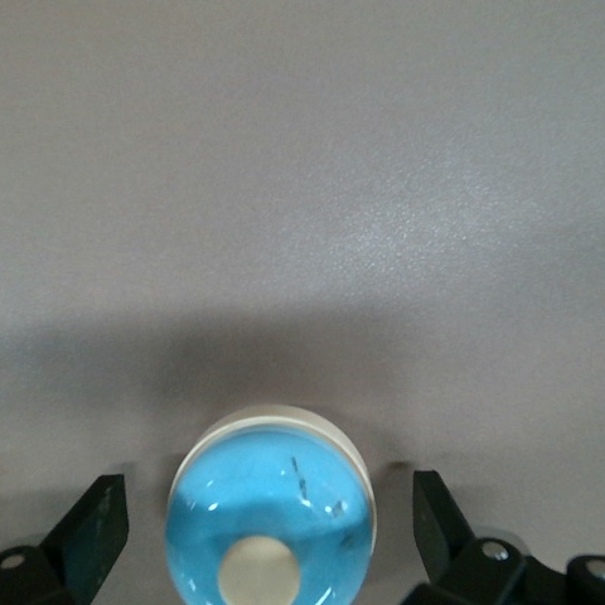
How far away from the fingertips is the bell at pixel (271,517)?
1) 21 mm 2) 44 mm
2)
